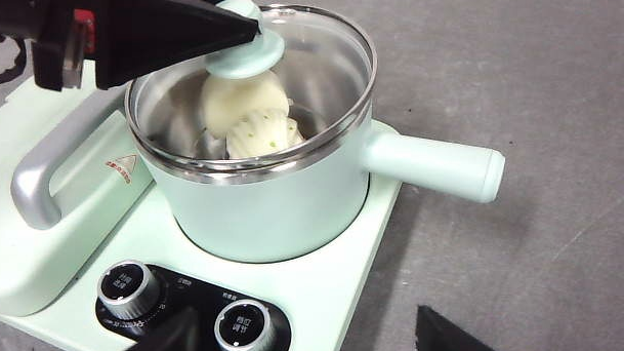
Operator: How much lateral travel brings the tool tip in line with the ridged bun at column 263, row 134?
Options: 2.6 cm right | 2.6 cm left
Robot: 2.6 cm left
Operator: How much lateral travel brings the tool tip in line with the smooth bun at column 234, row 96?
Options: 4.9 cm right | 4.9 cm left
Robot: 4.9 cm left
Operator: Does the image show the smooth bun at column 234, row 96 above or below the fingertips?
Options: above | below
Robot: above
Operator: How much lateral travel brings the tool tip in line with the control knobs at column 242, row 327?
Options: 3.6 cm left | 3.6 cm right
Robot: 3.6 cm left
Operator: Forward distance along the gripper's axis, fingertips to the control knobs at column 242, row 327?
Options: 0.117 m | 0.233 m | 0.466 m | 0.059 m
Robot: 0.117 m
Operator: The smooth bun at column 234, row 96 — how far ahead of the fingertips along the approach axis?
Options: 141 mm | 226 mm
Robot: 226 mm
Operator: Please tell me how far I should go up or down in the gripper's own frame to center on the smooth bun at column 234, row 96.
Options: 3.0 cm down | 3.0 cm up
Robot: 3.0 cm up
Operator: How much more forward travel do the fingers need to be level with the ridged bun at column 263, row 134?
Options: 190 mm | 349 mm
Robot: 190 mm
